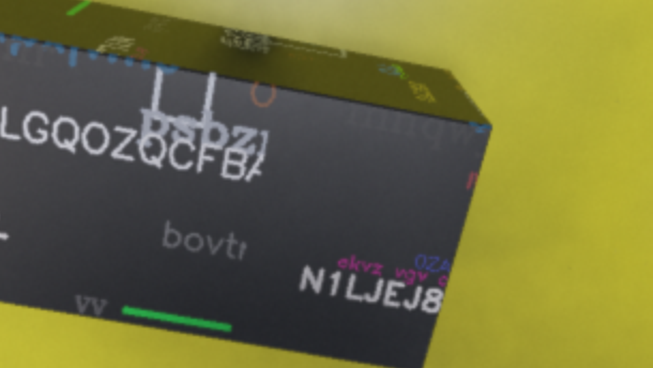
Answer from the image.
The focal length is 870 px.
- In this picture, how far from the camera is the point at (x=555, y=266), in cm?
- 36.1cm
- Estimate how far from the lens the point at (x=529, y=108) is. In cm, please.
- 33.8cm
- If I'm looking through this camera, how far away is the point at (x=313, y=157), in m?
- 0.260m
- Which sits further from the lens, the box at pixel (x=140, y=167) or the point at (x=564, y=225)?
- The point at (x=564, y=225)
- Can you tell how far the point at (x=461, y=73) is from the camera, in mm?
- 332mm
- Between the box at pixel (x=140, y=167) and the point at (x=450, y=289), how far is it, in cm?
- 15.7cm
